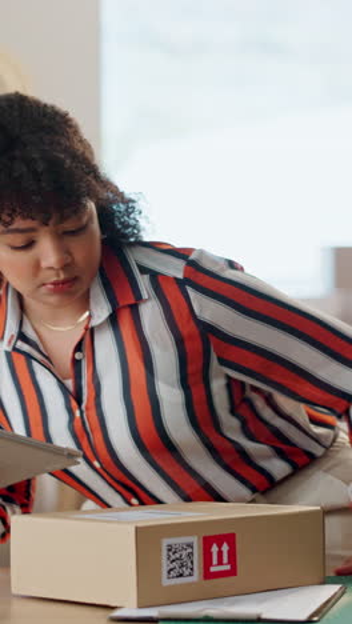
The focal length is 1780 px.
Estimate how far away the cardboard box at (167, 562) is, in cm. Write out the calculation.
Opposite edges: (9, 566), (325, 544)
True span ≈ 33.9 cm
Span in pixels = sqrt((325 - 9)^2 + (566 - 544)^2) = 317 px
Distance from the camera = focal length * true span / span in pixels = 1780 * 33.9 / 317 = 190.4 cm
